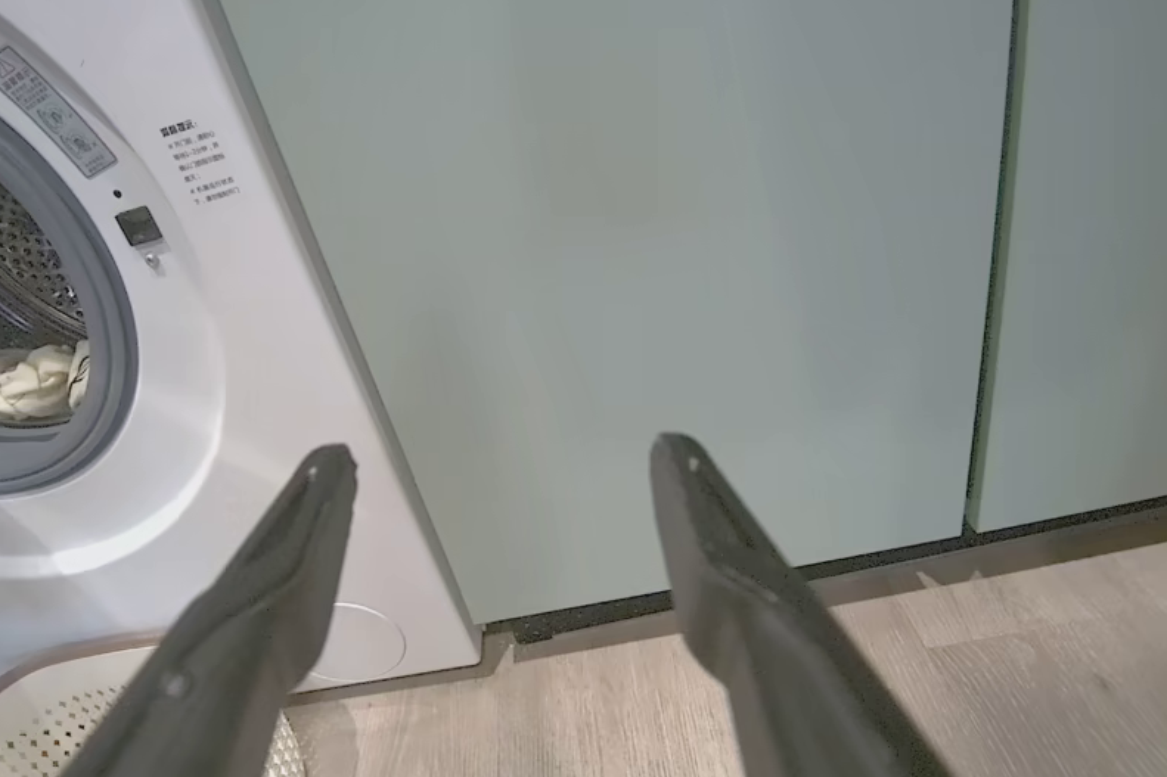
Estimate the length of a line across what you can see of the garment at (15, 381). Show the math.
Actual size ≈ 6.3 cm
Edges: (12, 350), (20, 420)
Apparent size = sqrt((20 - 12)^2 + (420 - 350)^2) = 70 px
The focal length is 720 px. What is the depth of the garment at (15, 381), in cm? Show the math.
Depth = focal length * actual size / apparent size = 720 * 6.3 / 70 = 64.8 cm
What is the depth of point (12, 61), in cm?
40.1
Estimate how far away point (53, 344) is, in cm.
62.1
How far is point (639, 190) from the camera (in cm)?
42.7
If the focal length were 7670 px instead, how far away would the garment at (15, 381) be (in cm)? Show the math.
Depth = focal length * actual size / apparent size = 7670 * 6.3 / 70 = 690.3 cm
